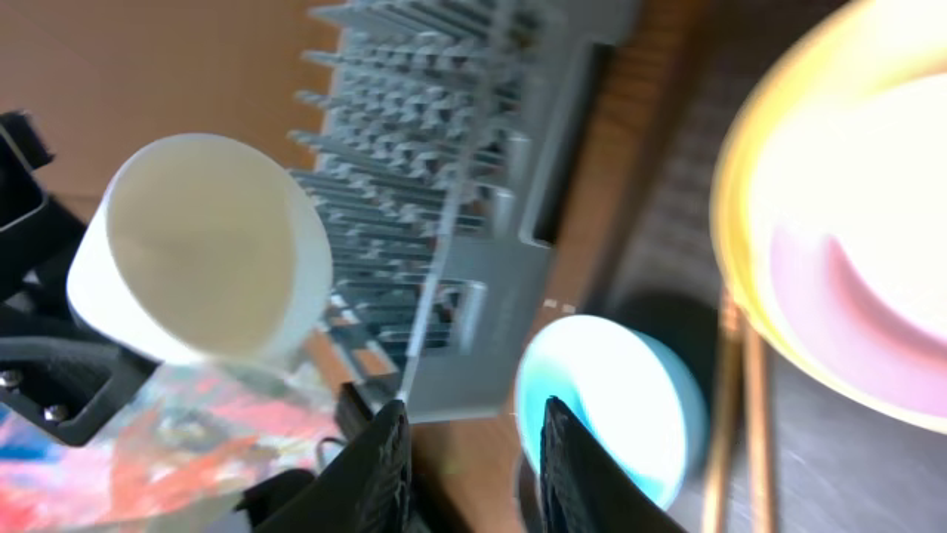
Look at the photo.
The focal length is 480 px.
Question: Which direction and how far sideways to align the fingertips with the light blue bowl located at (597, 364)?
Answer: right by 0.084 m

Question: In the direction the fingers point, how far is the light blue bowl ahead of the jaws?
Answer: approximately 0.193 m

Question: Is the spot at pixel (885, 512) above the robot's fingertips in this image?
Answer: no

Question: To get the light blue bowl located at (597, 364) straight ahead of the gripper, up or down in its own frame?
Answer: down

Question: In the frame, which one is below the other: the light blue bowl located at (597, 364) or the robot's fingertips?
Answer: the robot's fingertips

